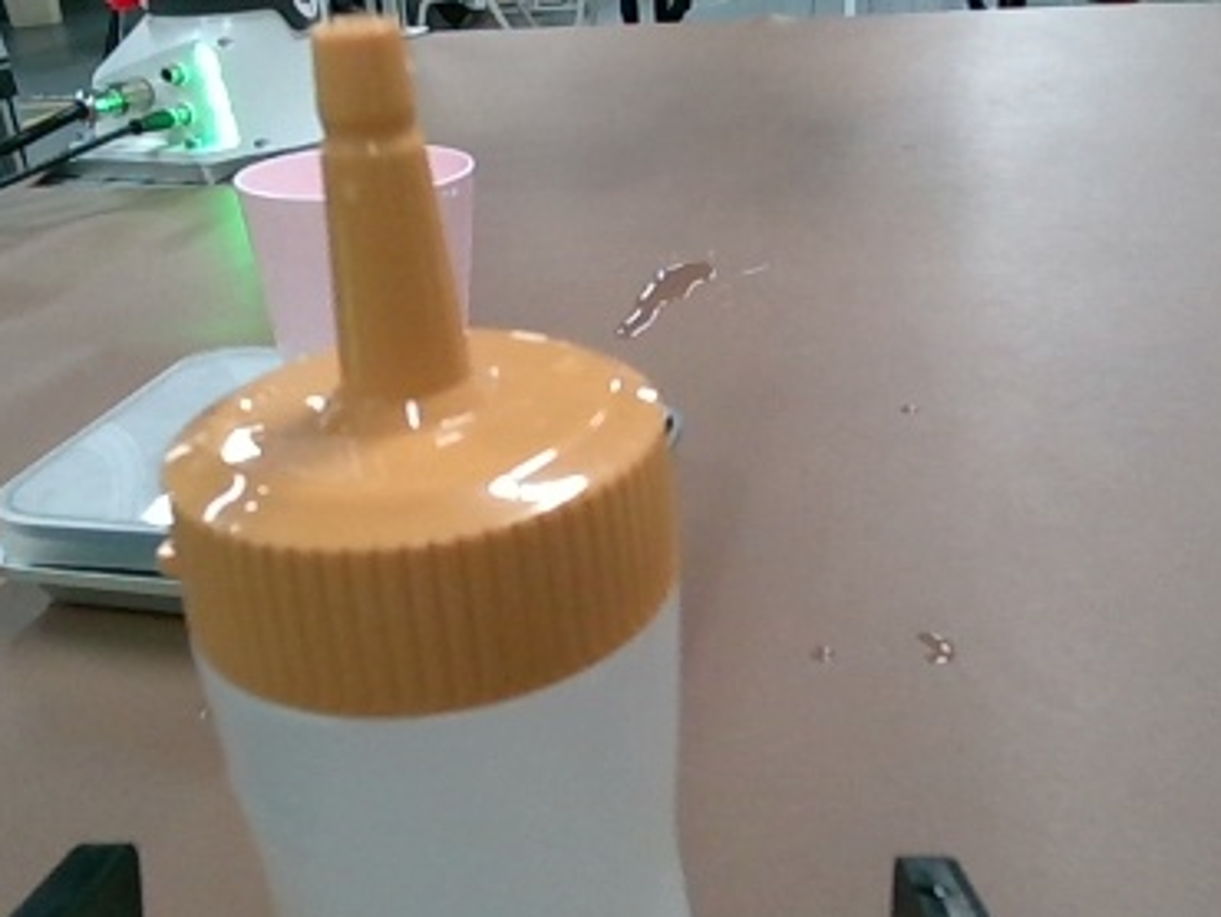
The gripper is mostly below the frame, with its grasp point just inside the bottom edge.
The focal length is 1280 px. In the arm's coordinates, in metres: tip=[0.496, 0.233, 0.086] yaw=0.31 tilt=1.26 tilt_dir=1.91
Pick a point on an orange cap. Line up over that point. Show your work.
Orange cap: at (424, 526)
Going straight down, the gripper lands at: (528, 879)
Gap right in the image ≈ 0.000 m
Gap up in the image ≈ -0.029 m (as if seen from straight overhead; perspective puts the point's pixel above the landing spot)
Image right, in the arm's axes = (cos(yaw), sin(yaw)) = (cos(0.31), sin(0.31)) = (0.952, 0.305)
Image up, in the arm's axes = (-sin(yaw), cos(yaw)) = (-0.305, 0.952)
Move = gap right · image right + gap up · image up = 0.000 · (0.952, 0.305) + (-0.029) · (-0.305, 0.952) = (0.009, -0.028) m
Goal = tip + move = (0.496, 0.233) + (0.009, -0.028) = (0.505, 0.205) m
Distance to move = √(0.009² + (-0.028)²) = 0.029 m
Lined up to begin with (within 0.02 m)? 0.029 ≥ 0.02, so no
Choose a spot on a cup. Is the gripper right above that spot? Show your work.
Cup: at (285, 186)
Going straight down, the gripper lands at: (528, 879)
Gap right in the image ≈ -0.091 m
Gap up in the image ≈ 0.285 m
Image right, in the arm's axes = (cos(yaw), sin(yaw)) = (cos(0.31), sin(0.31)) = (0.952, 0.305)
Image up, in the arm's axes = (-sin(yaw), cos(yaw)) = (-0.305, 0.952)
Move = gap right · image right + gap up · image up = -0.091 · (0.952, 0.305) + 0.285 · (-0.305, 0.952) = (-0.174, 0.244) m
Goal = tip + move = (0.496, 0.233) + (-0.174, 0.244) = (0.322, 0.477) m
Distance to move = √((-0.174)² + 0.244²) = 0.300 m
Lined up (within 0.02 m)? 0.300 ≥ 0.02, so no
